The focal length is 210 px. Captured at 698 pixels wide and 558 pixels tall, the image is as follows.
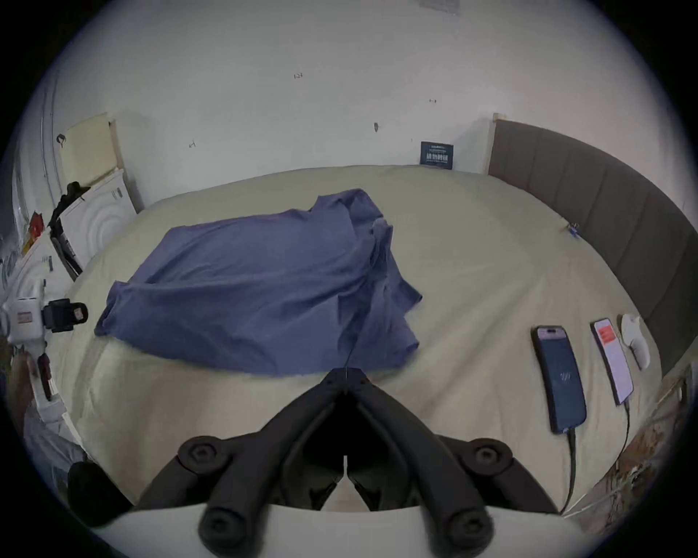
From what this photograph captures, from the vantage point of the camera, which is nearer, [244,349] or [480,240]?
[244,349]

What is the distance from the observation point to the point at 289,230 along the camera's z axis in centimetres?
37.8

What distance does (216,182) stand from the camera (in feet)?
2.997

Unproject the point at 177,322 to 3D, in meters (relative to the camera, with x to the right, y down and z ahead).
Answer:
(-0.228, 0.057, 0.209)

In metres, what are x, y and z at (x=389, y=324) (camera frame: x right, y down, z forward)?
(0.039, 0.044, 0.196)

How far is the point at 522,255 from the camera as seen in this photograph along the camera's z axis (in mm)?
303

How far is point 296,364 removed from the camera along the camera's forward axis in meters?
0.188

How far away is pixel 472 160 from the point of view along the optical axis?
0.842 metres

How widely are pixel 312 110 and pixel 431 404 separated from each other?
3.508ft

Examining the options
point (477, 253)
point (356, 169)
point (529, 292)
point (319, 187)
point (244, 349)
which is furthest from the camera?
point (356, 169)

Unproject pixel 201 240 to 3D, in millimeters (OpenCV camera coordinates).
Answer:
(-337, -89, 390)

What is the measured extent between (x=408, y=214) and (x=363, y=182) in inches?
10.51

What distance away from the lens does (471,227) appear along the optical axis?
14.91 inches

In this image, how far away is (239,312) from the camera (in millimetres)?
230

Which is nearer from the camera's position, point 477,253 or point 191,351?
point 191,351

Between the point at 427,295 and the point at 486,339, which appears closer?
the point at 486,339

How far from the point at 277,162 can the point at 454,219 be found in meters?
0.873

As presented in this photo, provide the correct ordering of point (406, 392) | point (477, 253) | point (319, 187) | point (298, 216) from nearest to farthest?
point (406, 392), point (477, 253), point (298, 216), point (319, 187)

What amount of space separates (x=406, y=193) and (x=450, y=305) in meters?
0.394

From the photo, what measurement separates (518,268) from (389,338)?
28.3 centimetres

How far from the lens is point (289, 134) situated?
0.789 meters

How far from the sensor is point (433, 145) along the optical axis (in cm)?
82.1

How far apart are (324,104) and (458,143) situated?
2.204 feet
